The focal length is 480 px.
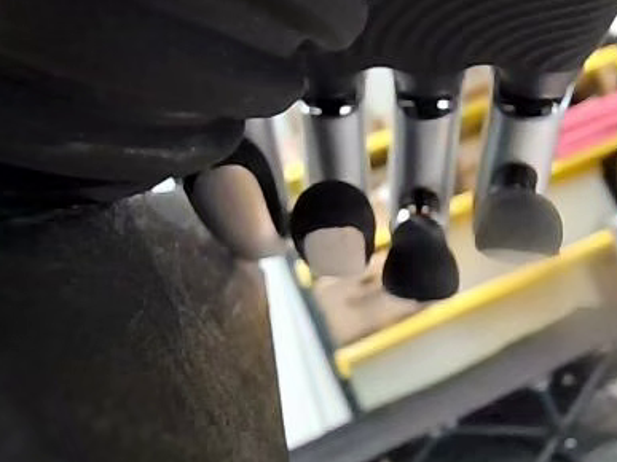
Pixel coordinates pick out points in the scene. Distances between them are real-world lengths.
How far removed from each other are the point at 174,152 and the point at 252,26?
2.5 cm

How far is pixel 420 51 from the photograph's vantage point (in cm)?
8.7

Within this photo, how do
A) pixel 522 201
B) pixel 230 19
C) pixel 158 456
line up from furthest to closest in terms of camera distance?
pixel 522 201 > pixel 158 456 > pixel 230 19

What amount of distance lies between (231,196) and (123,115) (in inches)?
2.07

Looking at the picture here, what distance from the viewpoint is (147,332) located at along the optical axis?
89 millimetres

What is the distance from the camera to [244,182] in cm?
11.8

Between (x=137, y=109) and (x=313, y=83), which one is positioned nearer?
(x=137, y=109)

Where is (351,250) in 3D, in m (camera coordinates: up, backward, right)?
(-0.005, -0.119, 0.011)

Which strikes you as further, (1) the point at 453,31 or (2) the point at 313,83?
(2) the point at 313,83

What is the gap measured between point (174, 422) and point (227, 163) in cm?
5.8

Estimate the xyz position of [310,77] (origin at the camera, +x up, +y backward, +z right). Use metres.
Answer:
(0.034, -0.111, 0.001)

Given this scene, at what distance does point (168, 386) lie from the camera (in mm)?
87

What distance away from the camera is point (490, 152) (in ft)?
0.385

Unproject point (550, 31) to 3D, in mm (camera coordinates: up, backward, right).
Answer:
(33, -80, 40)

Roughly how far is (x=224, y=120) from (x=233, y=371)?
5.1 centimetres

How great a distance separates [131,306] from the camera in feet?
0.291

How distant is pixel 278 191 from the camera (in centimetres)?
12.7

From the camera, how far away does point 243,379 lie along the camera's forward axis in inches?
3.94

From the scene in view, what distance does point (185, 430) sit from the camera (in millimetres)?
85

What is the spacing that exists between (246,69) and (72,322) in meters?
0.043

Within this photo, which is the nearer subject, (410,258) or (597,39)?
(597,39)

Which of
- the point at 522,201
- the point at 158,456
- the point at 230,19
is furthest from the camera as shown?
the point at 522,201

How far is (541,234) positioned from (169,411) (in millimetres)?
87
